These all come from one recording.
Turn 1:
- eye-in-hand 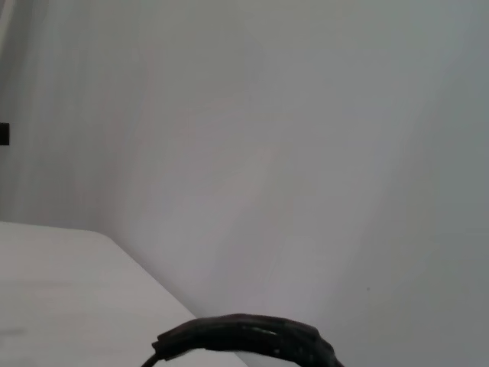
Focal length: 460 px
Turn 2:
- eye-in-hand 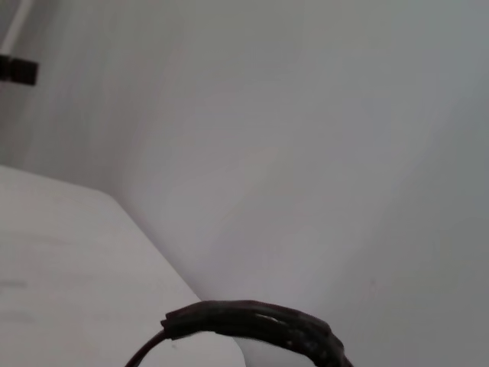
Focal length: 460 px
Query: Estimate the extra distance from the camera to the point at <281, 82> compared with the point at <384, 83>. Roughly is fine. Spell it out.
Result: Nine centimetres
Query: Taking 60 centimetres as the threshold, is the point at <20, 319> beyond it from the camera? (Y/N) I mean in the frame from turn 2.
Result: N
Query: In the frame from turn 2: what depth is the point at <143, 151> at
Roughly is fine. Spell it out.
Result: Seventy-three centimetres
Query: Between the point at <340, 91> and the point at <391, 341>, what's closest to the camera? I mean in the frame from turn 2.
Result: The point at <391, 341>
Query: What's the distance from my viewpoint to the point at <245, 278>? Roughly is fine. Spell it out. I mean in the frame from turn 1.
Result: Fifty-seven centimetres
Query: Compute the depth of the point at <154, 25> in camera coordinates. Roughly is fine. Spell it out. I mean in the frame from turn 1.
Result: Seventy-eight centimetres
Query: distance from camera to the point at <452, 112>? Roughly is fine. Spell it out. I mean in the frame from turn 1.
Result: Forty-five centimetres
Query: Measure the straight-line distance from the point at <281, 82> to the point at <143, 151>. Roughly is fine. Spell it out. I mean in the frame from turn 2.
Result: Twenty-seven centimetres
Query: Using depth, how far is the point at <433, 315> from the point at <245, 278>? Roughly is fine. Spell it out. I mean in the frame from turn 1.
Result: Twenty-three centimetres
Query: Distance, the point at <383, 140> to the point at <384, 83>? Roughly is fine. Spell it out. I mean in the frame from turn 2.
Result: Six centimetres
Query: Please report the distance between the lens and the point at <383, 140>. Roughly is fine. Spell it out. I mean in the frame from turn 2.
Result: Forty-eight centimetres
